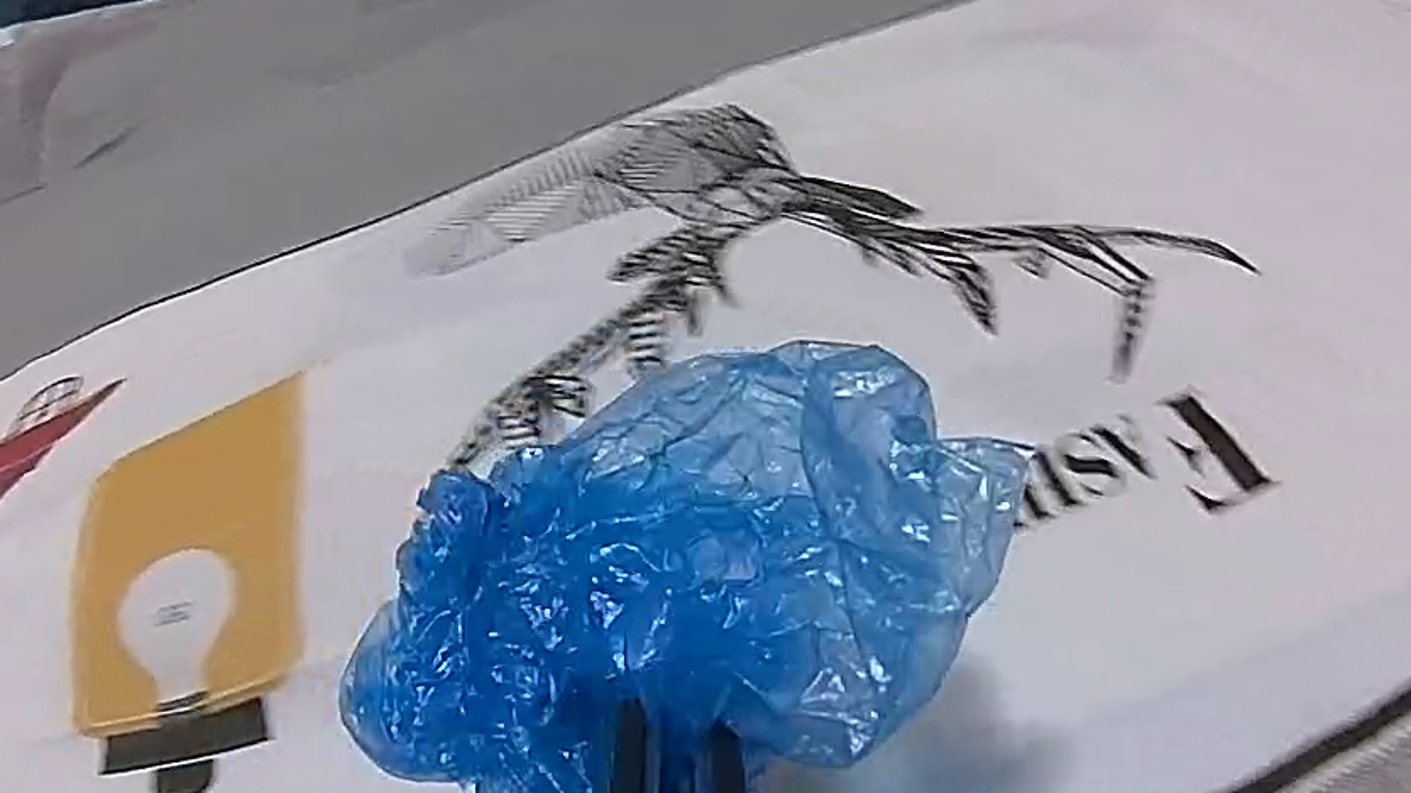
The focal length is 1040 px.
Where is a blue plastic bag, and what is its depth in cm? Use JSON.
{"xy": [762, 543], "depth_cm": 12.3}
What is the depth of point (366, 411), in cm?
24.3
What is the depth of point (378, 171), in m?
0.395
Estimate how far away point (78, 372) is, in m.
0.340
